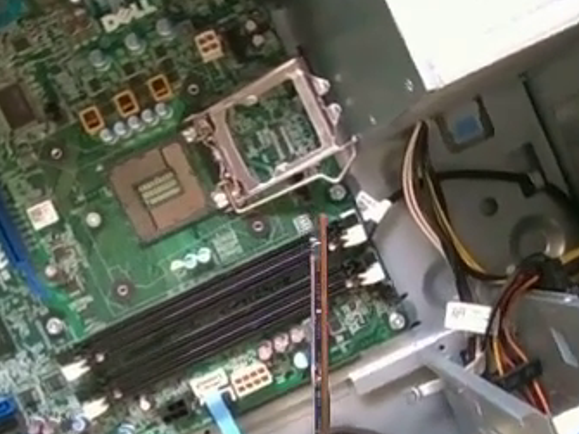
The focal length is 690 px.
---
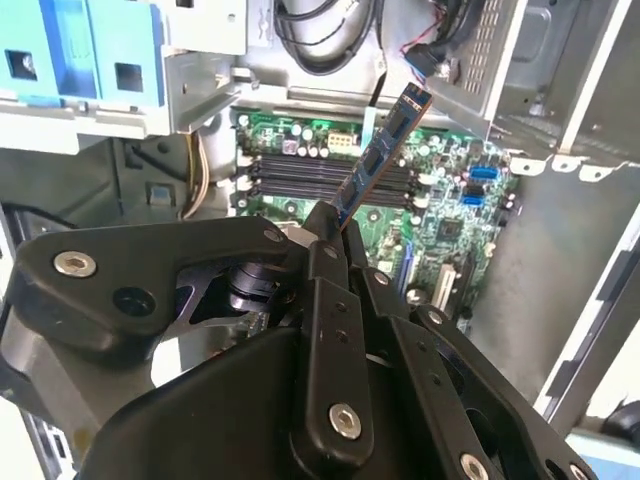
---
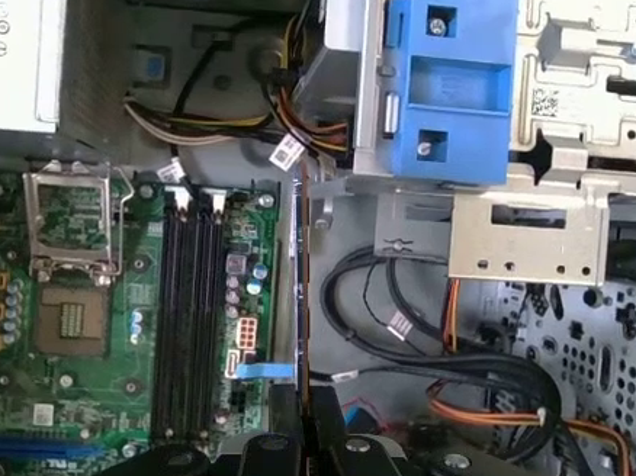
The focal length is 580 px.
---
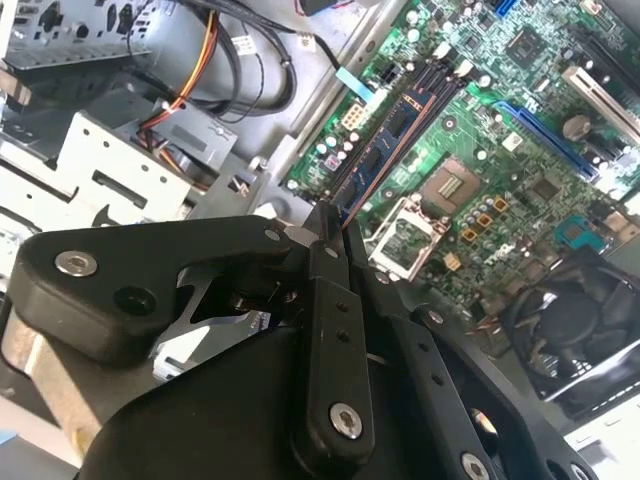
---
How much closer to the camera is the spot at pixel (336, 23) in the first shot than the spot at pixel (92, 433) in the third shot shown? 6.1 centimetres
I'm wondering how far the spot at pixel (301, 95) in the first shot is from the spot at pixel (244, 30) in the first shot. Approximately 5.0 centimetres
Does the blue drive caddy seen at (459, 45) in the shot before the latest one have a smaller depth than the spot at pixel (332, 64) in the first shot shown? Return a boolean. True
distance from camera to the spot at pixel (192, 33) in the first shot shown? Approximately 34.8 centimetres
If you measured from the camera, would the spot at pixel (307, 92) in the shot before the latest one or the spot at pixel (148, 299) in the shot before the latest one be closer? The spot at pixel (307, 92) in the shot before the latest one
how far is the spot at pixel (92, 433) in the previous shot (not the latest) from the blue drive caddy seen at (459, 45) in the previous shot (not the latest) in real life Approximately 29.5 centimetres
